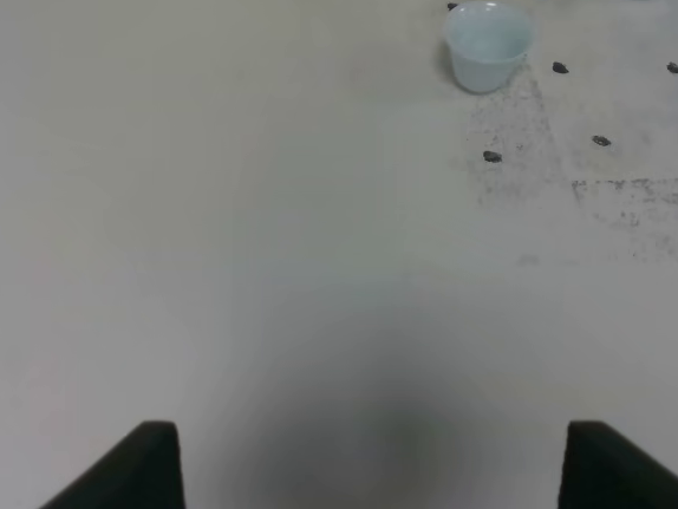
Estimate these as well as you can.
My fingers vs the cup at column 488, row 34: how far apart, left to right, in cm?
8.3 centimetres right.
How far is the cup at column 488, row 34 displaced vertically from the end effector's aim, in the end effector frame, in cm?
3.2 centimetres up.
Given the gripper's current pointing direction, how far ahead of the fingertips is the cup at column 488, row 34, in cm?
39.0 centimetres.
